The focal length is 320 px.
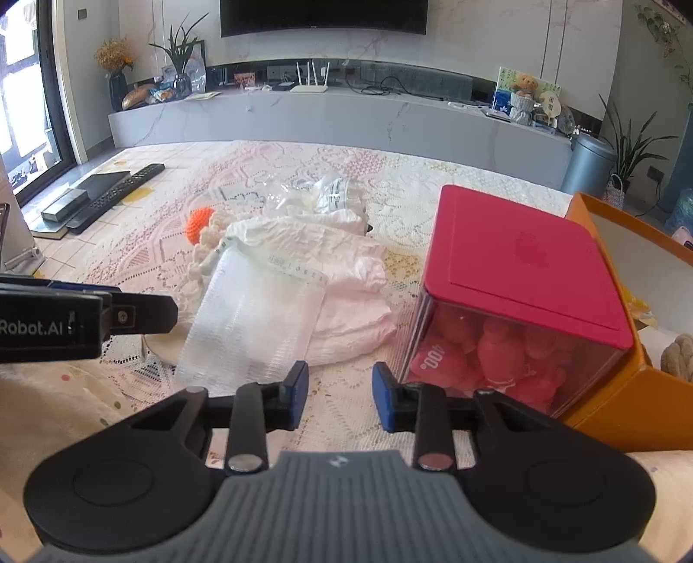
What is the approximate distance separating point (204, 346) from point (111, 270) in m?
0.21

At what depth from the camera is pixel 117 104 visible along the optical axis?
1.68 m

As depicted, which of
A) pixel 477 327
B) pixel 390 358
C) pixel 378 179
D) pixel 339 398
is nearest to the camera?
pixel 477 327

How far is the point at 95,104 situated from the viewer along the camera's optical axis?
63.95 inches

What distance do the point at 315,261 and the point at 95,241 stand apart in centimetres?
34.0

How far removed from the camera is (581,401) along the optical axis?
150mm

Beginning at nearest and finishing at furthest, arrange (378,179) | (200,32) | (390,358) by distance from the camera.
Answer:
(390,358), (378,179), (200,32)

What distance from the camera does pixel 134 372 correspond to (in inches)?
8.74

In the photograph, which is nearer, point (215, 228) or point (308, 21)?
point (215, 228)

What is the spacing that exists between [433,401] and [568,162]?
1.88m

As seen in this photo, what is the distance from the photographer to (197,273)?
255mm

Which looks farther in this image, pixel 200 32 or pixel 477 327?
pixel 200 32

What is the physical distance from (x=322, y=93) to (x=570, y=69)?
1.44 meters

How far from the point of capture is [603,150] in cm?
106.0

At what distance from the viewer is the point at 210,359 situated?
0.20m

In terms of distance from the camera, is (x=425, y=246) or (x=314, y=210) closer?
(x=314, y=210)

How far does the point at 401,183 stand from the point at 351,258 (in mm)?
254

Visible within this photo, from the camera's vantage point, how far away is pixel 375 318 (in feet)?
0.80

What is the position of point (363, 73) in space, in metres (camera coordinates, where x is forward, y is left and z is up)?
(1.557, -0.108, 1.251)

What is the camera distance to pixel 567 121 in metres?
1.32

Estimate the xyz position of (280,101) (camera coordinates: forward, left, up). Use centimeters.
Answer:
(153.6, 34.9, 104.5)

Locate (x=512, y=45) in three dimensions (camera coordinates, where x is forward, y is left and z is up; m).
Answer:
(1.191, -0.907, 1.334)

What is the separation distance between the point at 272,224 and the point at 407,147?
1.56 m
